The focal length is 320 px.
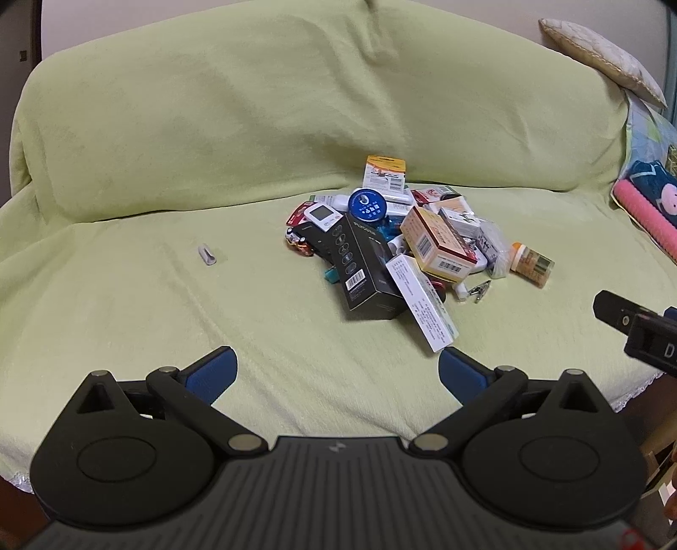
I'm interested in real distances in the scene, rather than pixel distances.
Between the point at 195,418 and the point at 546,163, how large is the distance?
0.968 m

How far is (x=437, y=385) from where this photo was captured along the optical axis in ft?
1.047

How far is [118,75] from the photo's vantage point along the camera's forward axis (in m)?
0.457

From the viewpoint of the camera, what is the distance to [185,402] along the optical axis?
0.240ft

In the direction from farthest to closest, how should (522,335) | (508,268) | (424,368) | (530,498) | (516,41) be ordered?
(516,41)
(508,268)
(522,335)
(424,368)
(530,498)

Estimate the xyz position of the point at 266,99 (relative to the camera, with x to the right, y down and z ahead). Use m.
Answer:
(-0.149, -0.355, 0.559)

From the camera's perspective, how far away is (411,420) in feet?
0.934

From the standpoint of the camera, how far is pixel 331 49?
0.541 m

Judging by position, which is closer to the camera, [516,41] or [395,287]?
[395,287]

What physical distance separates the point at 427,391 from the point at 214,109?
24.36 inches

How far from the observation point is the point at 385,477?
50mm

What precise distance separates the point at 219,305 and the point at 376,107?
0.518 metres

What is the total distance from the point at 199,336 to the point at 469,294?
1.232ft

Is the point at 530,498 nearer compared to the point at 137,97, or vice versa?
the point at 530,498

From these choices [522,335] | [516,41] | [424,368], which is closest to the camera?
[424,368]

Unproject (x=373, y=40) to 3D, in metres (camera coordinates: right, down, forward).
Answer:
(0.073, -0.503, 0.541)

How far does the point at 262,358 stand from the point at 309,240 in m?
0.224

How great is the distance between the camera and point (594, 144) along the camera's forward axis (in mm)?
708

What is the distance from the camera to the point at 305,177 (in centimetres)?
68.1

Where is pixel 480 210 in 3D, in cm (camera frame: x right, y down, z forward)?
(31.1, -14.0, 64.1)

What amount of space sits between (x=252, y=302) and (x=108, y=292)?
0.847 ft

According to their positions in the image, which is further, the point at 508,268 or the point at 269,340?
the point at 508,268

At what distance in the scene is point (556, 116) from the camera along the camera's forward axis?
2.124 feet
